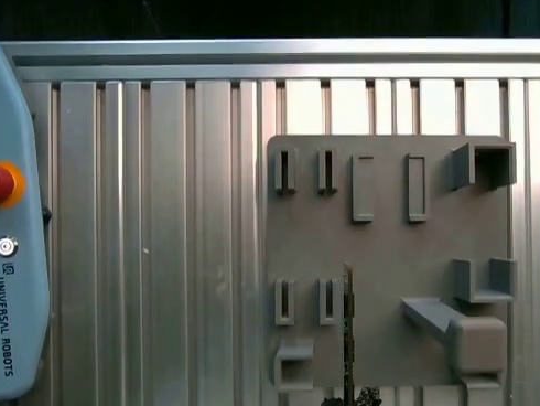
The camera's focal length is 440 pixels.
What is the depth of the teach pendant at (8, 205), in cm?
35.5
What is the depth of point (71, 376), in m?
0.378
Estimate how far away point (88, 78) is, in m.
0.380
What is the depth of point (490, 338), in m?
0.240
